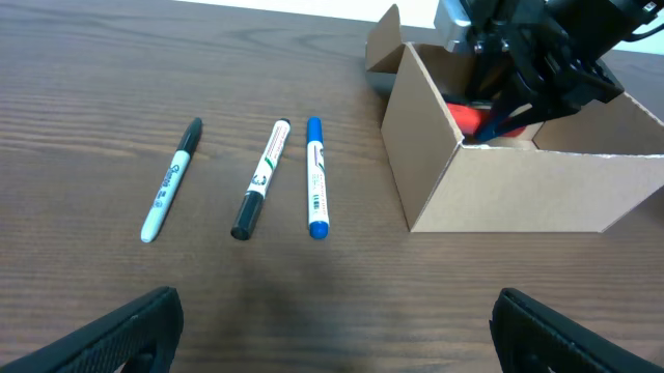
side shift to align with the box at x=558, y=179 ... Right by 161 millimetres.
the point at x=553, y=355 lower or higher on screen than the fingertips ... Lower.
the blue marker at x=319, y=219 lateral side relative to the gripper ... Left.
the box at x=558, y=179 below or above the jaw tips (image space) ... Above.
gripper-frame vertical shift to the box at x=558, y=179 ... Down by 28 millimetres.
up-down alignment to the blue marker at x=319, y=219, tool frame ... Down by 63 millimetres.
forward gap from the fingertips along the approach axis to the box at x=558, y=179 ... 147 millimetres.
